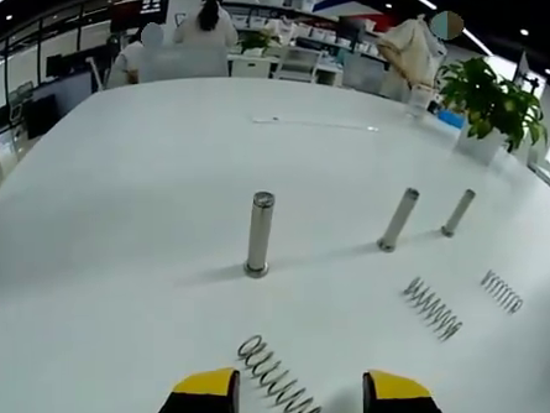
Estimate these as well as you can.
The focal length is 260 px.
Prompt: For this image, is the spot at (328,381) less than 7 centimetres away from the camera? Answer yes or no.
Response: No.

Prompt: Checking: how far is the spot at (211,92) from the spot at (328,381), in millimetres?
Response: 713 millimetres.

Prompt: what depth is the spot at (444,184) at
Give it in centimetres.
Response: 37.0 centimetres.

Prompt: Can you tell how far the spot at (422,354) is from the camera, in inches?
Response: 5.1 inches.

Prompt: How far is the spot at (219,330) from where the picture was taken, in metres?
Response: 0.134 metres.

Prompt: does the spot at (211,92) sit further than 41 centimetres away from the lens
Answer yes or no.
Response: Yes.

